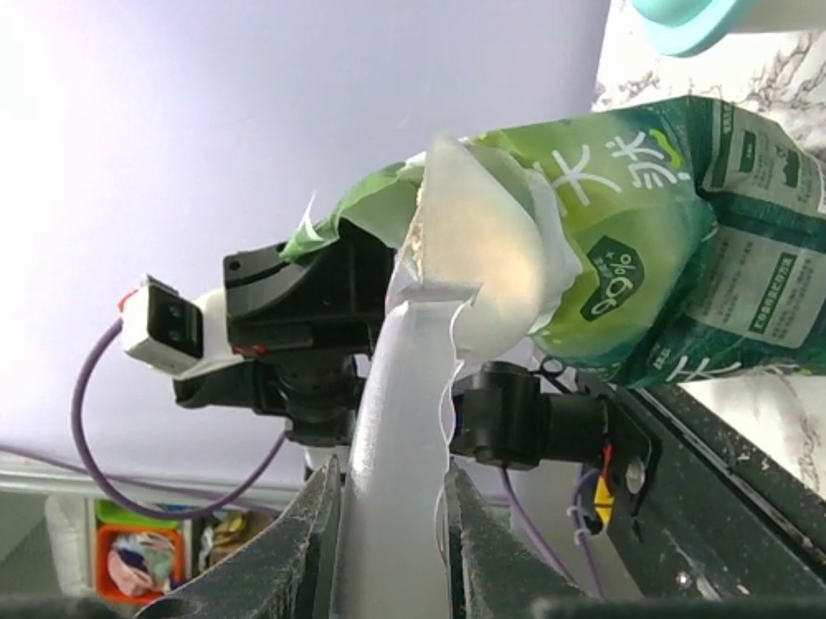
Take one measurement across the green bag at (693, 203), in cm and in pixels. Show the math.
True size: about 13.3 cm
Opposite edges: (687, 98), (703, 378)
Apparent size = sqrt((703 - 687)^2 + (378 - 98)^2) = 280 px
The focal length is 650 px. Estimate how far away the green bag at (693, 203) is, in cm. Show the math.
Distance from the camera = focal length * true size / apparent size = 650 * 13.3 / 280 = 30.9 cm
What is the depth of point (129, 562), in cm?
247.2
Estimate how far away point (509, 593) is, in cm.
7.6
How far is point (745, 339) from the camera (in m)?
0.31
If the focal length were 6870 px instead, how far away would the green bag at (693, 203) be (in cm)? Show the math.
Distance from the camera = focal length * true size / apparent size = 6870 * 13.3 / 280 = 326.3 cm
